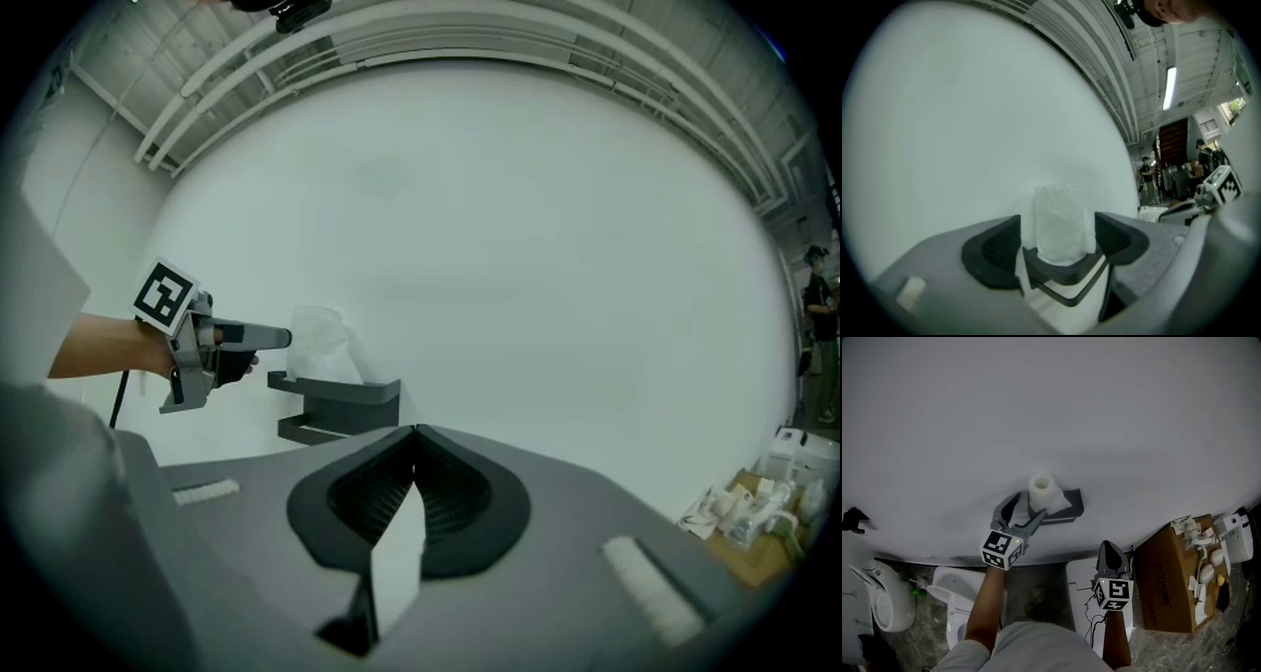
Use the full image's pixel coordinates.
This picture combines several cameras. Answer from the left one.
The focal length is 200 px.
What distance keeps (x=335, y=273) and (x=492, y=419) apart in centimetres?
38.0

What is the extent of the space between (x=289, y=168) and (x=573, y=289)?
2.567 ft

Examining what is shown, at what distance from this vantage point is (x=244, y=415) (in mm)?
344

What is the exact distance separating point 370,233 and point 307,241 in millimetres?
143

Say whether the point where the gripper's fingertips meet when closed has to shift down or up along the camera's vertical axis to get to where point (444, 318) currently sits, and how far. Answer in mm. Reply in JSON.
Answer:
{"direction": "up", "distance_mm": 75}

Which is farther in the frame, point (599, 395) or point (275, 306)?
point (275, 306)

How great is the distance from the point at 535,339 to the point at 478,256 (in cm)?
17.0

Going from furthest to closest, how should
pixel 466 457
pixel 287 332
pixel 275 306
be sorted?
1. pixel 275 306
2. pixel 287 332
3. pixel 466 457

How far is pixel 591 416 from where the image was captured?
268mm

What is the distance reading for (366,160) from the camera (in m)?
0.39

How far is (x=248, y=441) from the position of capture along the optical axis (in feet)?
1.11

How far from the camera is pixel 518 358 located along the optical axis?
30.2 cm

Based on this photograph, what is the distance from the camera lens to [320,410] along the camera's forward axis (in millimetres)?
334

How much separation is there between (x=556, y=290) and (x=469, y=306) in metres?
0.16

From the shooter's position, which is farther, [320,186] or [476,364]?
[320,186]

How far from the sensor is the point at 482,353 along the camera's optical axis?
0.31m

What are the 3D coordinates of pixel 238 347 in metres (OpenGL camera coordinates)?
(-0.203, -0.017, -0.180)

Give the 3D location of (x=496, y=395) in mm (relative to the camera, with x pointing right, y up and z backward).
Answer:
(127, -102, -302)

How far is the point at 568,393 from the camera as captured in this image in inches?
11.12

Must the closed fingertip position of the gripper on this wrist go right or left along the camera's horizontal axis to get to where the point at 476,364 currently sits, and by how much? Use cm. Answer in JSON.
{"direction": "right", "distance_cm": 10.1}

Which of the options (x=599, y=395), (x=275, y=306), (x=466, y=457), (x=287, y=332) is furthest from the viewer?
(x=275, y=306)

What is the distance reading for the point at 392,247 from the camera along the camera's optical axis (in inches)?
13.53

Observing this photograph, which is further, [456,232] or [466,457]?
[456,232]

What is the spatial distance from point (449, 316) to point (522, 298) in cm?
13.0

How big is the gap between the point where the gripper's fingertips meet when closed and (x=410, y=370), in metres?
0.21

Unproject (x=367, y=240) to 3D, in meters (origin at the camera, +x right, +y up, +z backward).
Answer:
(-0.095, 0.173, -0.350)

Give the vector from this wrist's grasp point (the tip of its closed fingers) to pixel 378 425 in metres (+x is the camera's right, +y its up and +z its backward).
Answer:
(-0.061, -0.108, -0.211)
